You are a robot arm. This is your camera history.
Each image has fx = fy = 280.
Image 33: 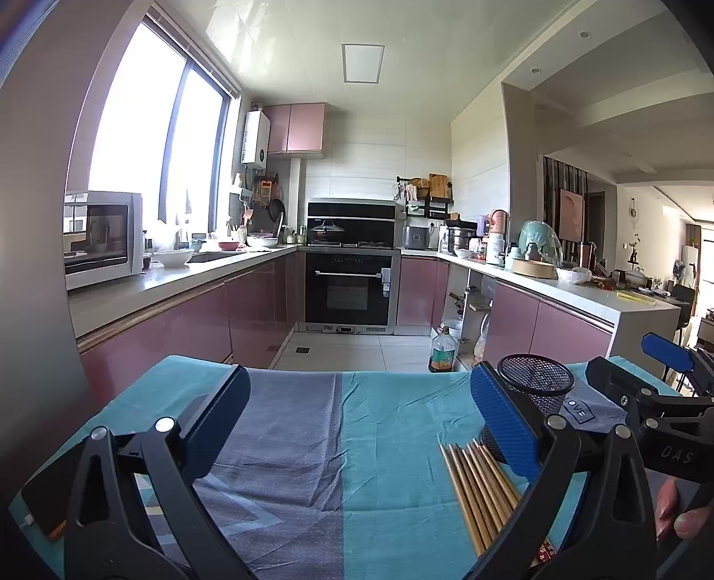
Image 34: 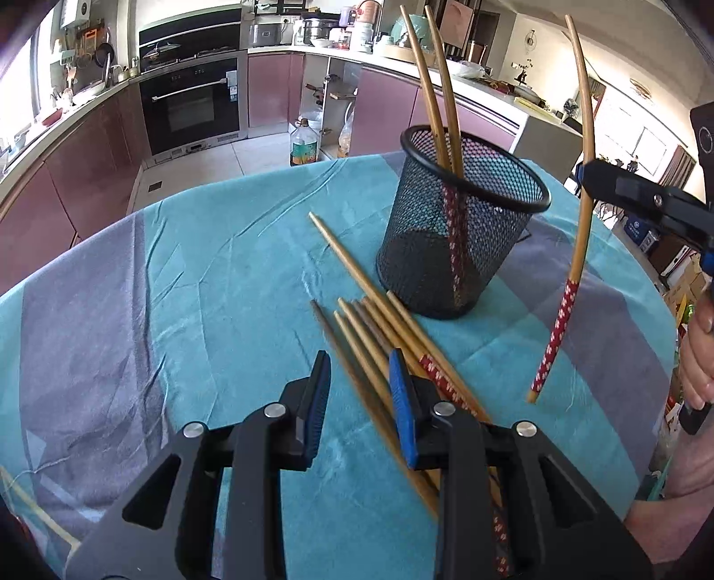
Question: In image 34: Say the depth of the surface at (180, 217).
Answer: 0.6 feet

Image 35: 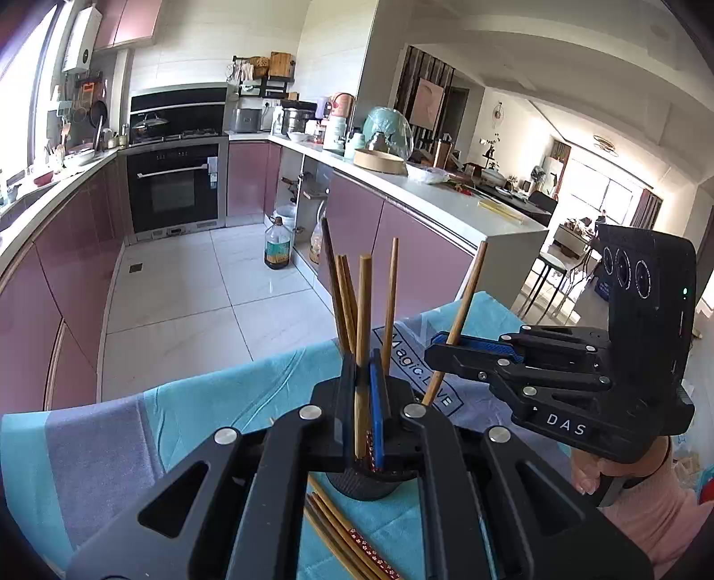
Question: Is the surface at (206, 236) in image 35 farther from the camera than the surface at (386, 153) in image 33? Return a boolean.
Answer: false

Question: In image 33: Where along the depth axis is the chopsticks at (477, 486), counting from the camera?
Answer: 0.6 feet

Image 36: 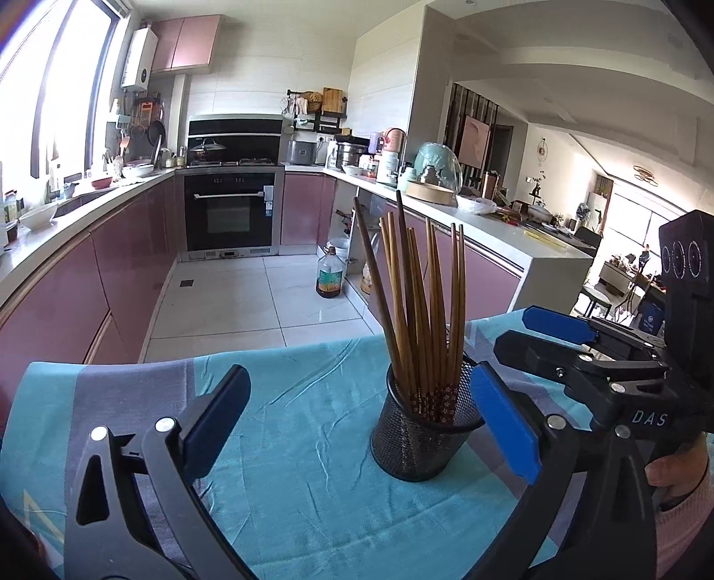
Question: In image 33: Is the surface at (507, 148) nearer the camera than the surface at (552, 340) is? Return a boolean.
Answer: false

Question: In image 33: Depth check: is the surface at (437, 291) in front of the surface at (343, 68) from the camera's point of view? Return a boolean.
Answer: false

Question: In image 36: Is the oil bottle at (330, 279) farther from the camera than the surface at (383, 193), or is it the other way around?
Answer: the oil bottle at (330, 279)

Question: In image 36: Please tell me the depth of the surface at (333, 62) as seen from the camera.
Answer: 6.9 feet

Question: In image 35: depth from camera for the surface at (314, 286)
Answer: 5.6 feet

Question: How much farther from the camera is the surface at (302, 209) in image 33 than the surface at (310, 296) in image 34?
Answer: 8.7 feet

